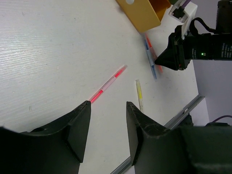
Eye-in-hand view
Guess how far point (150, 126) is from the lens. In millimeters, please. 83 millimeters
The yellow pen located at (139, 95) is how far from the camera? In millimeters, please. 387 millimeters
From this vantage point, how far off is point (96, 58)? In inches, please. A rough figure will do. 12 inches
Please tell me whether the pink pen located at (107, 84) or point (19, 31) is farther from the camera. the pink pen located at (107, 84)
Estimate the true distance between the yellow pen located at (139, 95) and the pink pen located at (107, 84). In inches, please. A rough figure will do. 4 inches
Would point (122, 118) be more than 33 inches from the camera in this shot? no
